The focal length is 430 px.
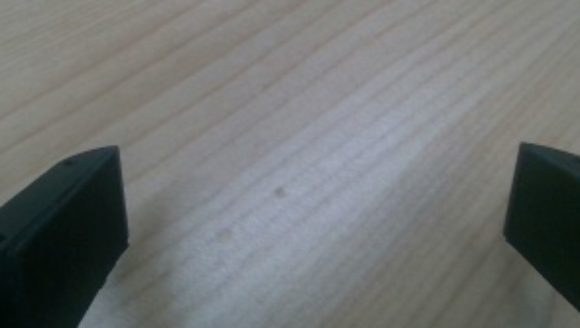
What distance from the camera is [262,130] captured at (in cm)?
11.9

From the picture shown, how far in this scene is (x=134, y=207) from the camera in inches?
4.31

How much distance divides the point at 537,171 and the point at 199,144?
0.262 feet

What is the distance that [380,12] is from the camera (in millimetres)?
137

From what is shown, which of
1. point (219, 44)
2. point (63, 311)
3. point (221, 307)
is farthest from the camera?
point (219, 44)

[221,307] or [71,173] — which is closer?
[71,173]

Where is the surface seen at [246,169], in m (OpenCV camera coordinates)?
(-0.012, 0.001, 0.114)

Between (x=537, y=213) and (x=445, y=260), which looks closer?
(x=537, y=213)

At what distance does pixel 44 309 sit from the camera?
0.209 feet

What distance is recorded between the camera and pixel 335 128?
0.12 meters

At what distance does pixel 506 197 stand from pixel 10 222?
11.1 cm

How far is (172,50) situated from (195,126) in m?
0.03

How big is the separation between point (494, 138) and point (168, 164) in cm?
9.0

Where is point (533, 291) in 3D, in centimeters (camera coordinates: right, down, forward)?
(5.8, 3.0, 10.5)

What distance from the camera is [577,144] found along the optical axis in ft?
0.40

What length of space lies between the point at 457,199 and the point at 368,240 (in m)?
0.03

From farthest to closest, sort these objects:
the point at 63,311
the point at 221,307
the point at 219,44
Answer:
the point at 219,44
the point at 221,307
the point at 63,311

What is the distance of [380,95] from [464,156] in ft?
0.09

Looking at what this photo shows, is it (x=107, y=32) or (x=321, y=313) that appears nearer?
(x=321, y=313)

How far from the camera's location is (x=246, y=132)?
0.390 ft

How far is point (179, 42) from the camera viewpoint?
0.427 feet

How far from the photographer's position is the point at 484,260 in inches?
4.24

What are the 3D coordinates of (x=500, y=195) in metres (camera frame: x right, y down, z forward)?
(0.055, 0.008, 0.114)
